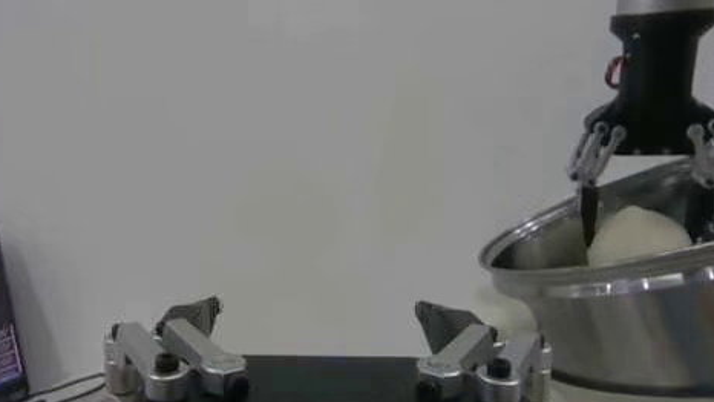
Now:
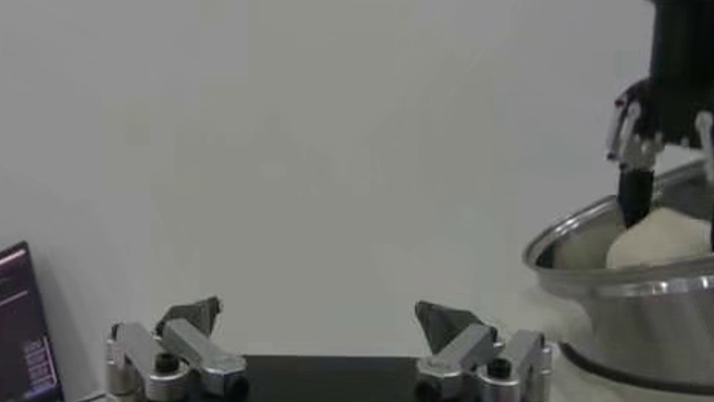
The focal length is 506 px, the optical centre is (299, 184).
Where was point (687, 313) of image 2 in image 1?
[626, 315]
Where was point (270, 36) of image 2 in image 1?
[248, 29]
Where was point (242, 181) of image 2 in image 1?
[216, 174]
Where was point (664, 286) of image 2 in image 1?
[608, 287]
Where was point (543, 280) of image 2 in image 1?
[496, 280]
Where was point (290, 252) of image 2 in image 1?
[261, 247]
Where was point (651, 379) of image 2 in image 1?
[593, 380]
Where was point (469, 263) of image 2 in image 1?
[438, 263]
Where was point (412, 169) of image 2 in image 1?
[385, 168]
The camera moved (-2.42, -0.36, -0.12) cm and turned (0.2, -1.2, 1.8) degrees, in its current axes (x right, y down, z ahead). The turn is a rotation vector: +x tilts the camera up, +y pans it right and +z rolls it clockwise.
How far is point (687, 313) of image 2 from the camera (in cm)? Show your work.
Same point in image 1: (626, 315)
Lens distortion: small
With the camera's turn undone = (626, 315) rotated by (-0.2, 1.2, -1.8) degrees = (646, 308)
Parallax in x = 646 - 687 = -41 px
Pixels from centre = 646 - 299 = 347 px
Depth = (focal length * move right - pixels from centre * move ahead) / parallax = (506 * (-2.42) - 347 * (-0.12)) / (-41) = (-1224.52 - (-41.64)) / (-41) = -1182.88 / (-41) = 28.9 cm
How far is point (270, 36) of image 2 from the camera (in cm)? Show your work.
Same point in image 1: (248, 29)
Lens distortion: small
With the camera's turn undone = (248, 29) rotated by (-0.2, 1.2, -1.8) degrees = (254, 33)
Parallax in x = 254 - 270 = -16 px
Pixels from centre = 254 - 299 = -45 px
Depth = (focal length * move right - pixels from centre * move ahead) / parallax = (506 * (-2.42) - (-45) * (-0.12)) / (-16) = (-1224.52 - 5.4) / (-16) = -1229.92 / (-16) = 76.9 cm
